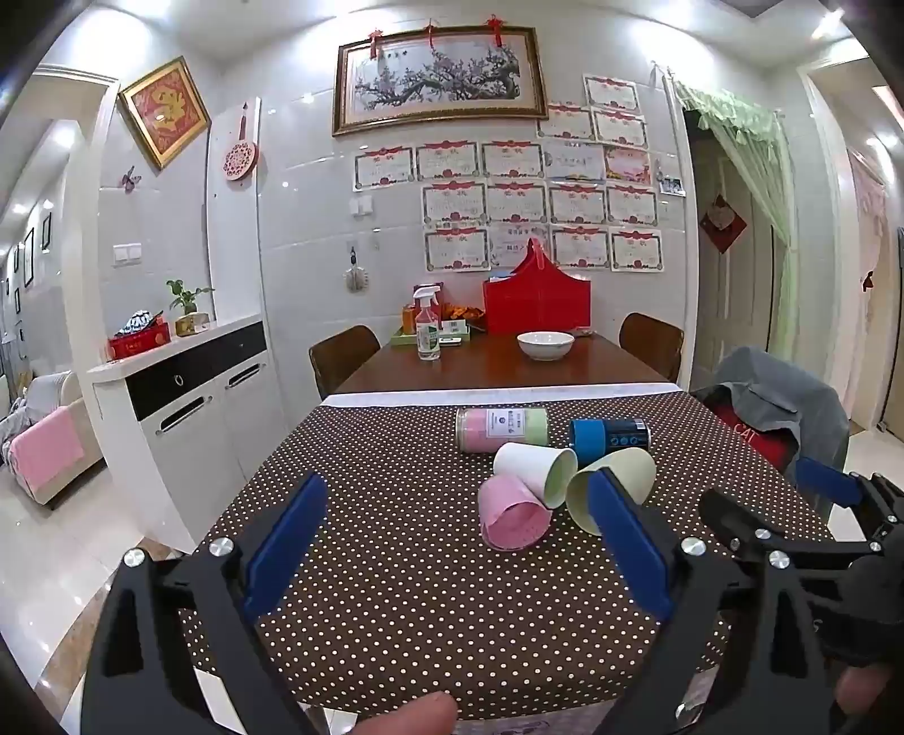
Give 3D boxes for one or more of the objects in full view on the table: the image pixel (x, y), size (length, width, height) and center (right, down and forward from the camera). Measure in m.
1. pink paper cup: [511, 518], [0.068, 0.054, 0.058], [0.062, 0.152, 0.338] m

